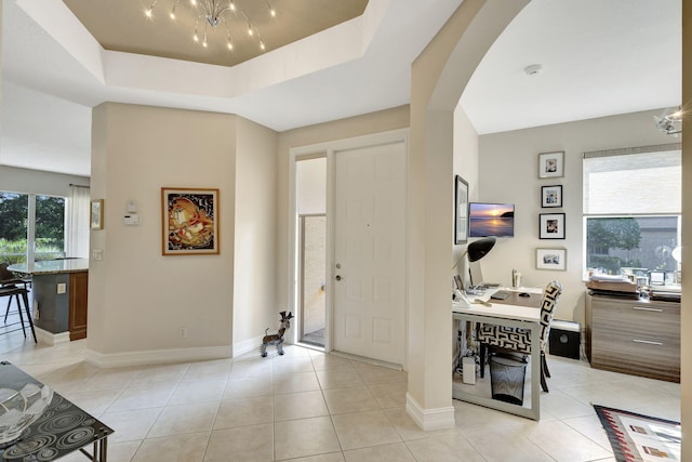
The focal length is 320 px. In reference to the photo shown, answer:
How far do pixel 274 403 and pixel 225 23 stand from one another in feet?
9.65

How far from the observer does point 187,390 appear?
269cm

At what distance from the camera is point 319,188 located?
376 cm

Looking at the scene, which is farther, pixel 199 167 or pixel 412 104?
pixel 199 167

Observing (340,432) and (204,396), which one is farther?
(204,396)

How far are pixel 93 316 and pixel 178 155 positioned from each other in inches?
72.4

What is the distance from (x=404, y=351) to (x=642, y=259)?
2.81 metres

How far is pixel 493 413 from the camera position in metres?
2.39

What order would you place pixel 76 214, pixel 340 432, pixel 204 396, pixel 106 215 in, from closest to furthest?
pixel 340 432, pixel 204 396, pixel 106 215, pixel 76 214

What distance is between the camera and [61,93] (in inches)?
117

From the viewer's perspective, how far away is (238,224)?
346cm

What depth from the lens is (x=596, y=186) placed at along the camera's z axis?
369 centimetres

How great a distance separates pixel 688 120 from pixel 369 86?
2214 mm

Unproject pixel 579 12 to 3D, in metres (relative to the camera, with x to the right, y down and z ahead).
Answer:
(1.46, -1.37, 2.01)

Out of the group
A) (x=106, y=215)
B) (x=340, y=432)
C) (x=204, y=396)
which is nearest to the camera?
(x=340, y=432)

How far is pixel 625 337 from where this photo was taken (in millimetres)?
3076

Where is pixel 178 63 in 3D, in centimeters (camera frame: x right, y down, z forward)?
(-153, -154, 294)

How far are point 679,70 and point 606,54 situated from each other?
0.82 metres

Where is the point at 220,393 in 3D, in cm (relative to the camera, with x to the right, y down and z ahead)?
(-104, 134, 264)

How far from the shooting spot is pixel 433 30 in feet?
6.65

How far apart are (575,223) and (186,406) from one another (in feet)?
14.4

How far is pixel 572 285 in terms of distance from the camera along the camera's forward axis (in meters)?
3.77
